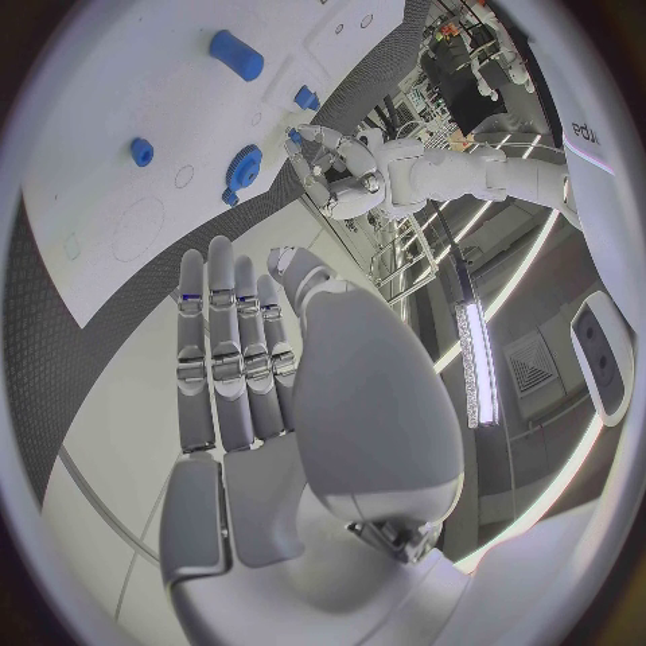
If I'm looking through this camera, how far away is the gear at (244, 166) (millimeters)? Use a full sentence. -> The gear at (244, 166) lies at roughly 197 mm from the camera.
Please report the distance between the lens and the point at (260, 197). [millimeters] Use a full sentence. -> In this image, the depth of the point at (260, 197) is roughly 363 mm.
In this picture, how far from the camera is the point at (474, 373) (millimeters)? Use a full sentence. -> Looking through the camera, the point at (474, 373) is about 432 mm away.
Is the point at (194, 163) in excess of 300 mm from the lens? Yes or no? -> No
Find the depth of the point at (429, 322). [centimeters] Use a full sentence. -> The point at (429, 322) appears at a camera distance of 214.7 cm.
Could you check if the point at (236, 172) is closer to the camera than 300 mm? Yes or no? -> Yes
